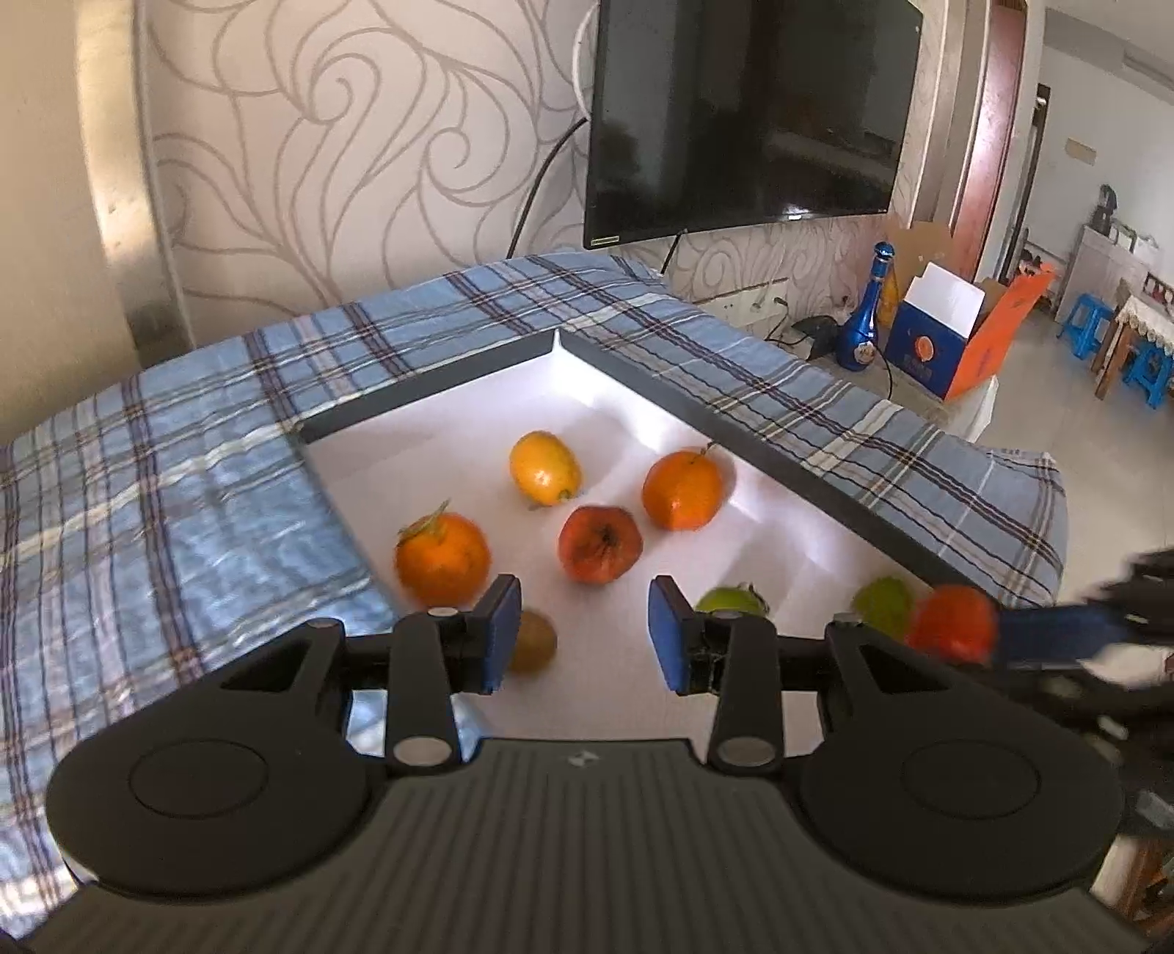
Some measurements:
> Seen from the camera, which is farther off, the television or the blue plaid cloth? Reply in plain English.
The television is more distant.
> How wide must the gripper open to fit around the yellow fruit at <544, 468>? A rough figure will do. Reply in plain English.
Around 0.03 m, I'd say.
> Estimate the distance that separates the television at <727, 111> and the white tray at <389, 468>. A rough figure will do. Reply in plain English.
I get 0.65 m.
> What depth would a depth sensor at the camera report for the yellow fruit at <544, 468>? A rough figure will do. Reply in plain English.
I'd say 0.25 m.
